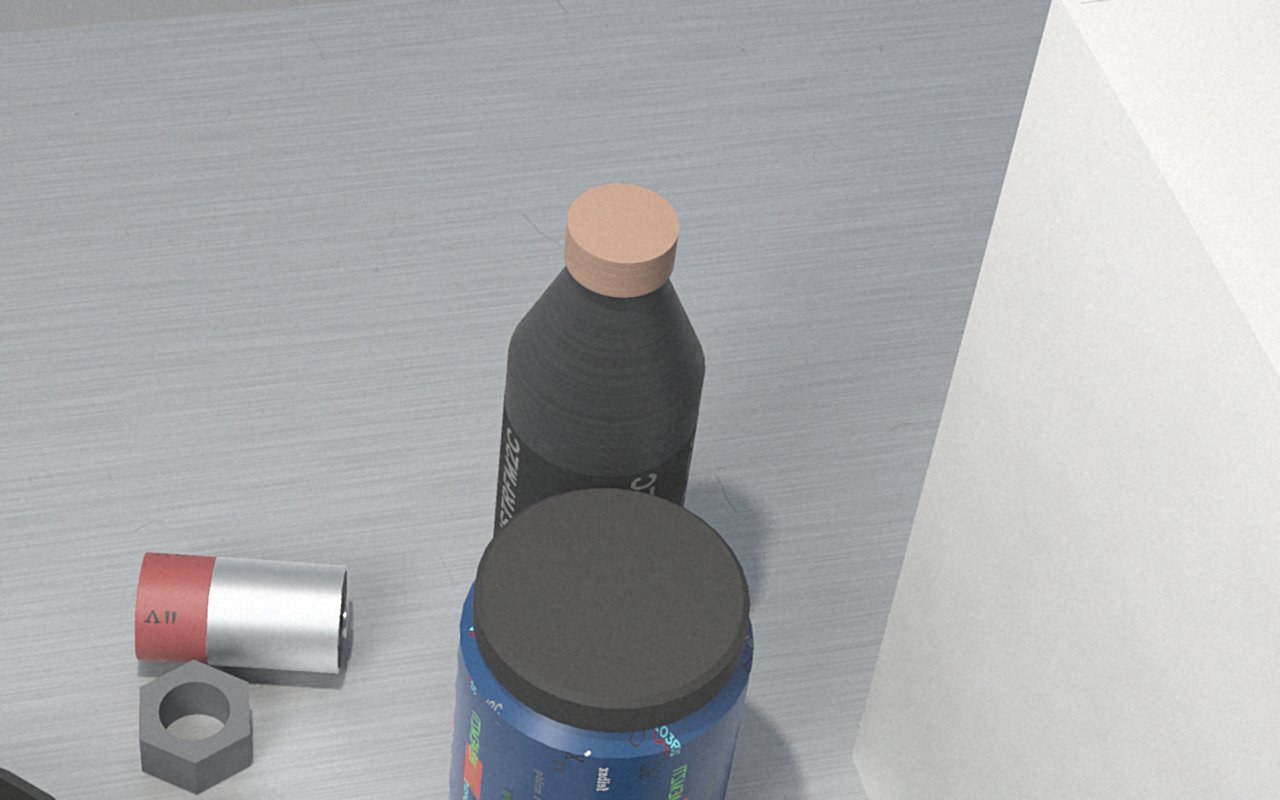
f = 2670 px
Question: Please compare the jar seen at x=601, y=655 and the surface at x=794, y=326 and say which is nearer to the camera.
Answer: the jar seen at x=601, y=655

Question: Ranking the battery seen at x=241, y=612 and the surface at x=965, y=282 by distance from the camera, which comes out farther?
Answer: the surface at x=965, y=282

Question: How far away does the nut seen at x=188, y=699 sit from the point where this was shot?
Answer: 0.802 m

